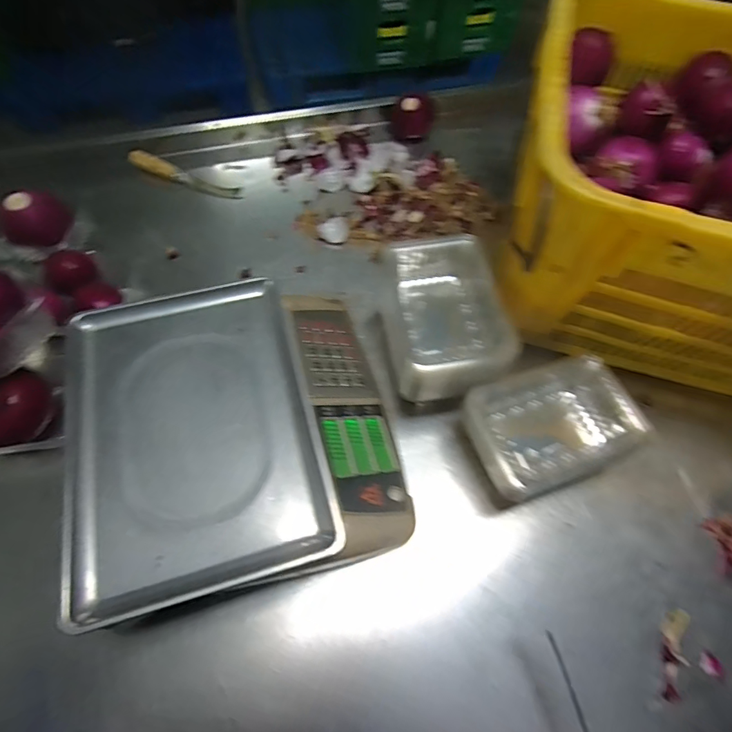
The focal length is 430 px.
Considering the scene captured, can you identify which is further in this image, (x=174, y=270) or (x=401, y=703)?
(x=174, y=270)

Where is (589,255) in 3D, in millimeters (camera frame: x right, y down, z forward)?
(232, -115, 451)

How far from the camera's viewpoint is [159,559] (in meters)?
0.406

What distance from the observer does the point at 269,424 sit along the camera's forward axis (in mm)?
474

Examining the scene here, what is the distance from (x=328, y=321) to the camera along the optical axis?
61.0cm

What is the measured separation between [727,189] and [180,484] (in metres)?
0.665

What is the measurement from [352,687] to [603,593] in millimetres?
302

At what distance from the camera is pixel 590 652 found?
0.476m

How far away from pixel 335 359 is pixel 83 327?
307mm

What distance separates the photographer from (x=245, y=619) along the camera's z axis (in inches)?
19.21

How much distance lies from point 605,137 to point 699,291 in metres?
0.240

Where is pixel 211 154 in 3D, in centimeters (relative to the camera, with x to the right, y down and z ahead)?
(-30.2, -41.4, 84.8)

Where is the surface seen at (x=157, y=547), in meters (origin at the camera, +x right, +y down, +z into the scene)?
(-0.197, 0.171, 0.410)

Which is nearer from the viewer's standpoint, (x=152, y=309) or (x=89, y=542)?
(x=89, y=542)

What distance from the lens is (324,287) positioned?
70.8 centimetres

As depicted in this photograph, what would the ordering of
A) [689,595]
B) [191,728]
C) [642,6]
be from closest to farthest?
[191,728], [689,595], [642,6]

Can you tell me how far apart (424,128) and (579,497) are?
0.741 meters

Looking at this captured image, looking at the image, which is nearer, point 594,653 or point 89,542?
point 89,542

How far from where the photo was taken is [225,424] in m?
0.476

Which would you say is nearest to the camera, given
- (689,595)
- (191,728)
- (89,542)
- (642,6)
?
(89,542)

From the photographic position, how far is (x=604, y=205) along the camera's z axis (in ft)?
1.271

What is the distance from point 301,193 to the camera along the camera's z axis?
0.804m

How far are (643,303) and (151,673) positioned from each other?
68.6 centimetres
